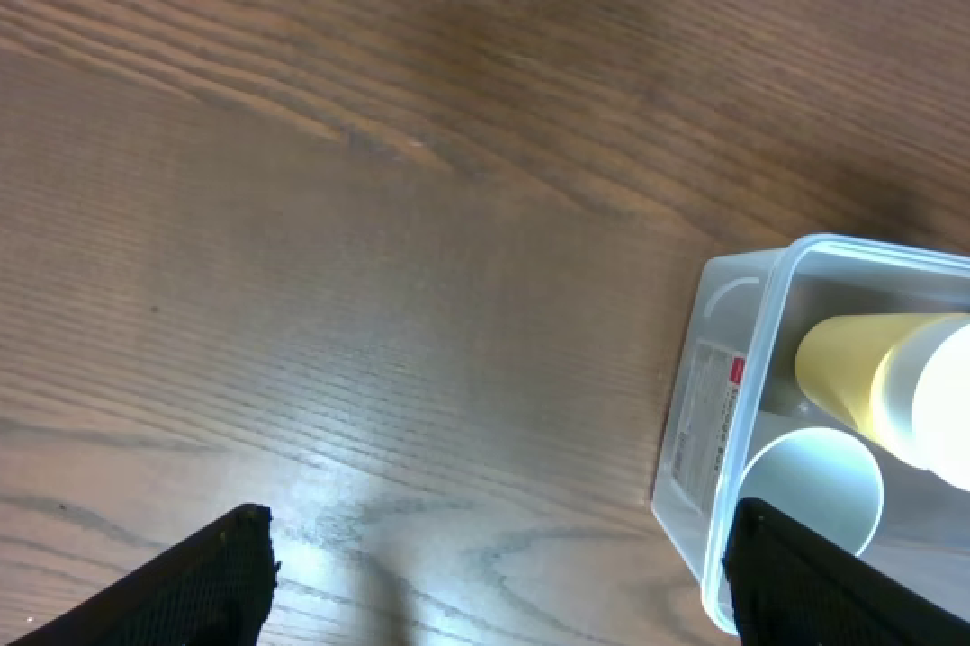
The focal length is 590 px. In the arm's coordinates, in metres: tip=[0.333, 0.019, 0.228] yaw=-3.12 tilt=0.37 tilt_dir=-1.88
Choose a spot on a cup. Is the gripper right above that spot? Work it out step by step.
Cup: at (938, 380)
Going straight down, the gripper lands at: (433, 340)
Offset right in the picture ≈ 0.208 m
Offset up in the picture ≈ -0.003 m
Picture right, in the arm's axes = (cos(yaw), sin(yaw)) = (cos(-3.12), sin(-3.12)) = (-1.000, -0.022)
Picture up, in the arm's axes = (-sin(yaw), cos(yaw)) = (0.022, -1.000)
Move = offset right × picture right + offset up × picture up = 0.208 × (-1.000, -0.022) + (-0.003) × (0.022, -1.000) = (-0.208, -0.002) m
Target = tip + move = (0.333, 0.019) + (-0.208, -0.002) = (0.125, 0.017) m
Length of the move = √((-0.208)² + (-0.002)²) = 0.208 m
Lined up (within 0.02 m)? 0.208 ≥ 0.02, so no
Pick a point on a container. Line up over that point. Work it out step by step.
Container: at (954, 547)
Going straight down, the gripper lands at: (433, 340)
Offset right in the picture ≈ 0.345 m
Offset up in the picture ≈ -0.142 m
Picture right, in the arm's axes = (cos(yaw), sin(yaw)) = (cos(-3.12), sin(-3.12)) = (-1.000, -0.022)
Picture up, in the arm's axes = (-sin(yaw), cos(yaw)) = (0.022, -1.000)
Move = offset right × picture right + offset up × picture up = 0.345 × (-1.000, -0.022) + (-0.142) × (0.022, -1.000) = (-0.348, 0.134) m
Target = tip + move = (0.333, 0.019) + (-0.348, 0.134) = (-0.015, 0.153) m
Length of the move = √((-0.348)² + 0.134²) = 0.373 m
Already lined up (within 0.02 m)? 0.373 ≥ 0.02, so no
